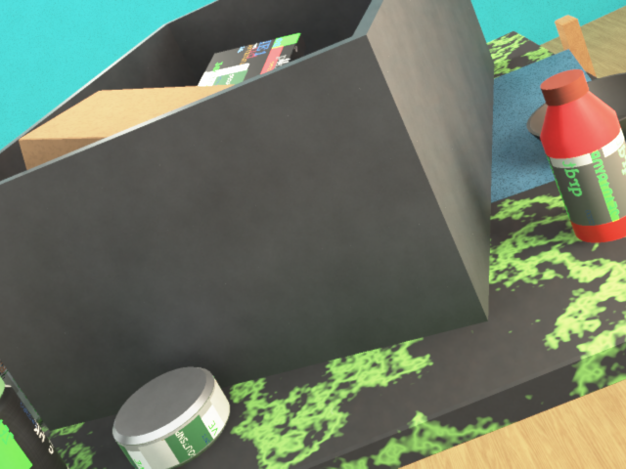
<question>What's the z-distance of the bottle located at <590, 161> from the camera? Answer in a sentence.</question>
<answer>The distance from the camera to the bottle located at <590, 161> comes out to 59.5cm.</answer>
<question>What's the depth to the spot at <611, 218>? Answer in a sentence.</question>
<answer>The estimated depth of the spot at <611, 218> from the camera is 61.2cm.</answer>
<question>What depth would a depth sensor at the camera report for the can located at <171, 419>? Answer in a sentence.</question>
<answer>The camera sees the can located at <171, 419> at a depth of 59.4cm.</answer>
